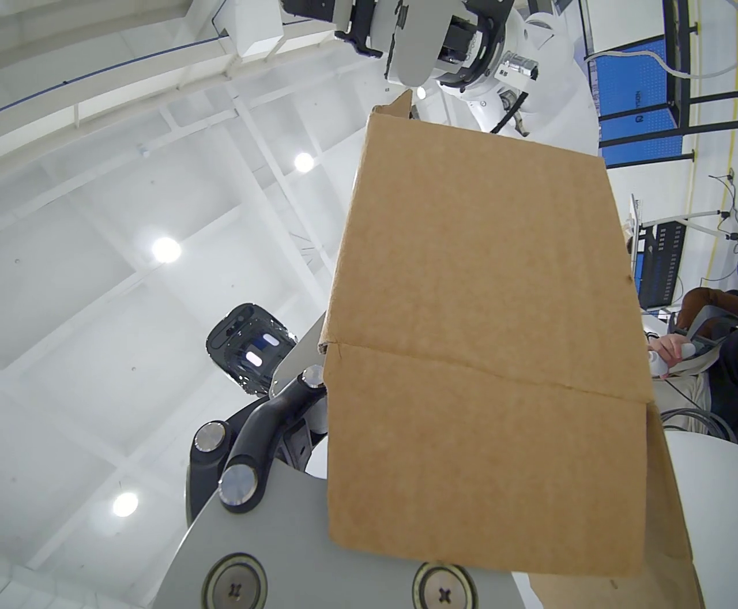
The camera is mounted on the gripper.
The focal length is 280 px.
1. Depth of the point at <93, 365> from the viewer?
279.3 centimetres.
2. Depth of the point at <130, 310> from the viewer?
285.8 centimetres.
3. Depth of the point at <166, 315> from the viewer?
303.9 centimetres.
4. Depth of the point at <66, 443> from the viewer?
282.6 centimetres.
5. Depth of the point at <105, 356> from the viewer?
283.6 centimetres.
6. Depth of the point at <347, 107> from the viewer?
359.1 centimetres.
